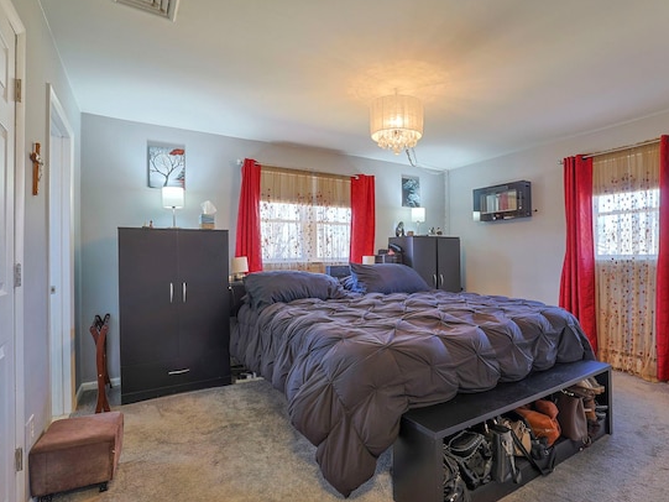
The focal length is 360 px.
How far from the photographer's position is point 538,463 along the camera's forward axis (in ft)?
6.06

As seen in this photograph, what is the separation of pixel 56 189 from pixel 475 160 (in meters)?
4.68

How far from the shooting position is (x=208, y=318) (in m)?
3.40

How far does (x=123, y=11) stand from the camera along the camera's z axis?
208 centimetres

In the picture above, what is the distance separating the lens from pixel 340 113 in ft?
11.1

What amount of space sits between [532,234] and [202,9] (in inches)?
162

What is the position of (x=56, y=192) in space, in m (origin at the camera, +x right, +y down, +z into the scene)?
(-2.07, -0.44, 2.86)

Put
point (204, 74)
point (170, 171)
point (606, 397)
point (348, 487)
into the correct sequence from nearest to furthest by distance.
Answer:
point (348, 487), point (606, 397), point (204, 74), point (170, 171)

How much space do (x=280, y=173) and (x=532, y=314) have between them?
307 cm

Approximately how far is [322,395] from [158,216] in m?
2.84

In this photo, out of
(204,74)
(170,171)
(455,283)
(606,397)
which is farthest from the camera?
(455,283)

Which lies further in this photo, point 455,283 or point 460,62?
point 455,283

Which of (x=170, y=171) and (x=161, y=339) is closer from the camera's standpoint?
(x=161, y=339)

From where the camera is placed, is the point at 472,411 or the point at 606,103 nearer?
the point at 472,411

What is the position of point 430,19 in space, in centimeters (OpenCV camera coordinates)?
(55, -130, 202)

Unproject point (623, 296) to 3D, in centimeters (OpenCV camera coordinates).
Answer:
(294, 46, 350)

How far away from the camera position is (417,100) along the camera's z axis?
268 centimetres

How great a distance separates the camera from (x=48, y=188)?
87.3 inches

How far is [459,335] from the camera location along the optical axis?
194 cm

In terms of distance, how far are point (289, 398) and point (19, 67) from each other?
1.99m

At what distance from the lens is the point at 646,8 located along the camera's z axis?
1862 mm

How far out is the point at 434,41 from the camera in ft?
7.27

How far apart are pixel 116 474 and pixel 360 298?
2114 mm
